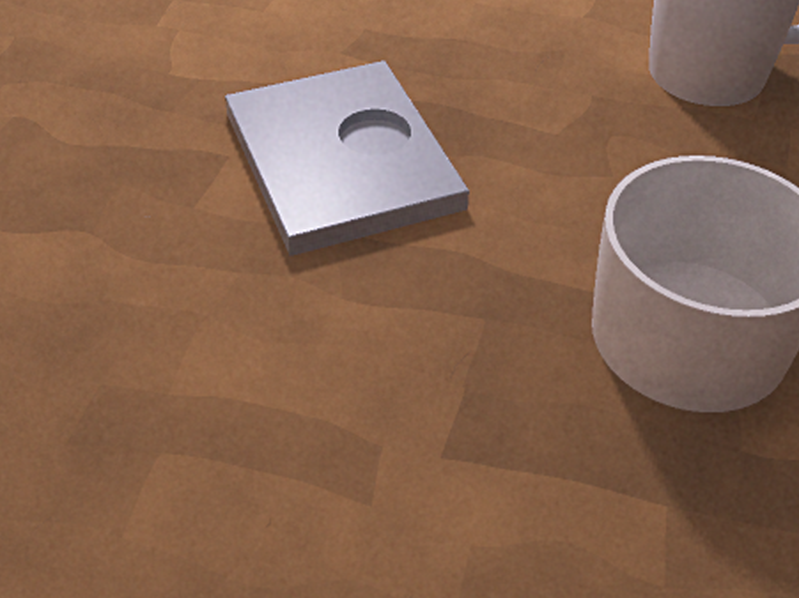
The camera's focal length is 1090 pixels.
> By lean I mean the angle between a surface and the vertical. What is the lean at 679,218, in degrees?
3°.
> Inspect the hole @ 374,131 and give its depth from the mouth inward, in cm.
0.7 centimeters.
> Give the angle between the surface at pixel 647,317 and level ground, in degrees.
88°.
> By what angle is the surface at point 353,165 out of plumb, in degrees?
90°.
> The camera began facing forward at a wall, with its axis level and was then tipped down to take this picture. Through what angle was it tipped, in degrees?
48°.
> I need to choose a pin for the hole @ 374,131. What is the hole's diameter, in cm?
3.5 centimeters.
